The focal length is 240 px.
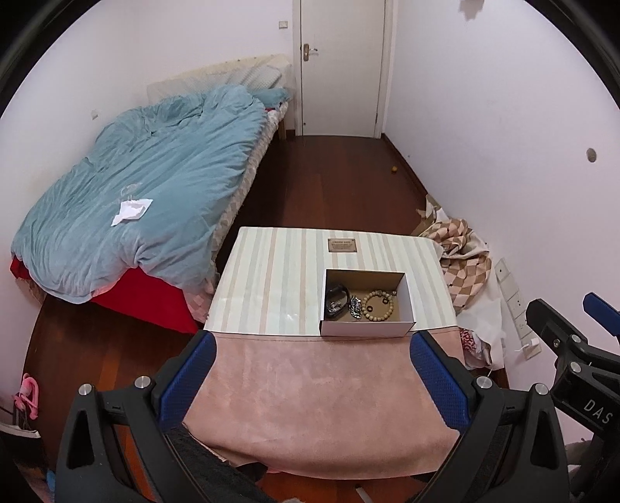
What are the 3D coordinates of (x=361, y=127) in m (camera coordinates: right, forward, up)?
(0.540, 2.237, 1.460)

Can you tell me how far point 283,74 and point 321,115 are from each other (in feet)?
2.051

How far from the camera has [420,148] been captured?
150.2cm

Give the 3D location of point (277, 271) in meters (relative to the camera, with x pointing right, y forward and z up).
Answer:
(-0.083, 0.573, -0.022)

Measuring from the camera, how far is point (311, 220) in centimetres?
138.5

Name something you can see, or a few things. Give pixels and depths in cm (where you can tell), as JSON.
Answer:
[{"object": "white cardboard box", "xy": [368, 328], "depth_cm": 43.0}, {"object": "wooden bead bracelet", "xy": [378, 305]}, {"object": "striped cloth", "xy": [279, 279], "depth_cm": 55.9}, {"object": "small brown plaque", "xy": [342, 244], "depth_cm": 63.2}, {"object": "dark bracelet", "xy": [336, 296]}, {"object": "checkered blanket", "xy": [460, 263], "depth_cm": 88.6}]

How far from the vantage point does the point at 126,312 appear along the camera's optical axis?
2.329 feet

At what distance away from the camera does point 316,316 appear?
49.6 cm

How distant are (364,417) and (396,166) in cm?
198.8

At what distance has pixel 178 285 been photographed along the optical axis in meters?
0.514

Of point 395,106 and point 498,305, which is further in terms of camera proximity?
point 395,106

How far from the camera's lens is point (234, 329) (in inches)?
18.60

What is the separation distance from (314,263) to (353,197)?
1.087 metres

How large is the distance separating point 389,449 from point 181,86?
287.9 cm

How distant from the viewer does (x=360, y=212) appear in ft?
4.751

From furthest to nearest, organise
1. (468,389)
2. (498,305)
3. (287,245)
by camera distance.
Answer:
(498,305)
(287,245)
(468,389)

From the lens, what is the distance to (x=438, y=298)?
0.521 metres

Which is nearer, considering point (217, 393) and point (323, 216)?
point (217, 393)
